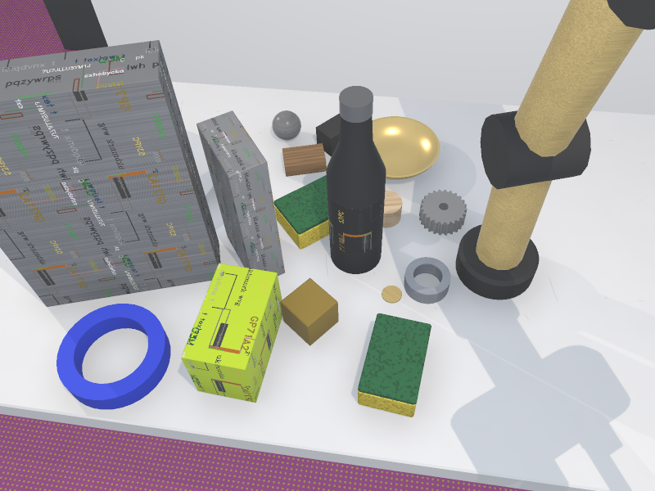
Please estimate how far point (x=146, y=46) lies from point (x=146, y=29). I need it in centimeters. Approx. 63.2 cm.
Tell me: the block near (x=304, y=159) or the box near (x=234, y=332), which is nearer the camera? The box.
Which is farther away in this picture, point (x=459, y=236) or point (x=227, y=382)? Point (x=459, y=236).
